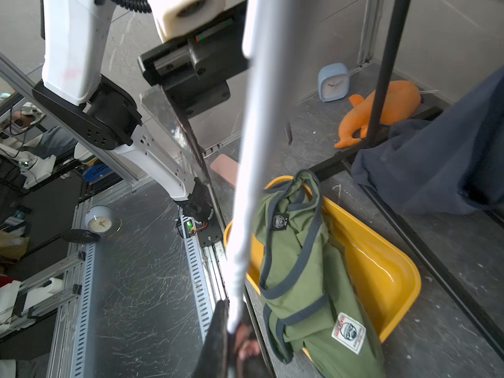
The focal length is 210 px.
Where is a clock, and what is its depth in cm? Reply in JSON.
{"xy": [333, 76], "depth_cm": 66.4}
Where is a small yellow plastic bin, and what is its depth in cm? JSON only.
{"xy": [383, 273], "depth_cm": 43.8}
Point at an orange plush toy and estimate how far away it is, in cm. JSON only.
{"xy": [402, 100], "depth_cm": 54.6}
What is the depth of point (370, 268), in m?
0.452
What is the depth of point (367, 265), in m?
0.456
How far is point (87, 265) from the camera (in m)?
0.722
